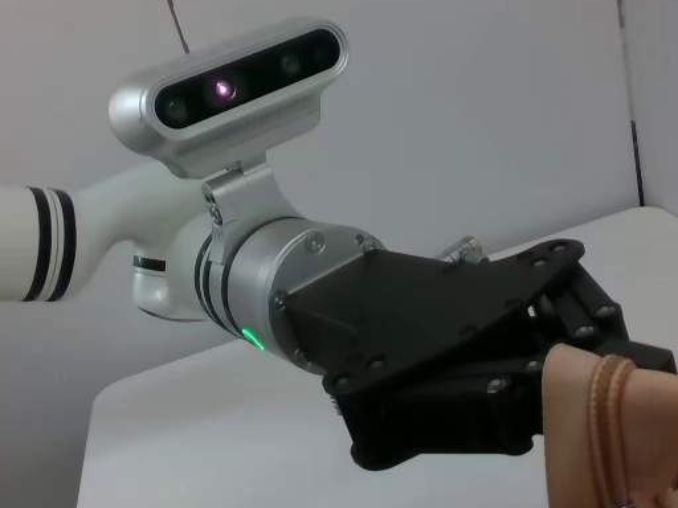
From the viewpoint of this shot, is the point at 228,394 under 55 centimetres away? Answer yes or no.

no

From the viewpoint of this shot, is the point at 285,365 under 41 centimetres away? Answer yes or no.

no

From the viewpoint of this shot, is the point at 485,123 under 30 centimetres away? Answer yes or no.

no

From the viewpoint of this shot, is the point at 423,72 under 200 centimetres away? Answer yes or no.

yes

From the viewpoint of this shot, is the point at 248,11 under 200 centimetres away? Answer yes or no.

yes

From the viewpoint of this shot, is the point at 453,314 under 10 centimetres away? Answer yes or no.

no

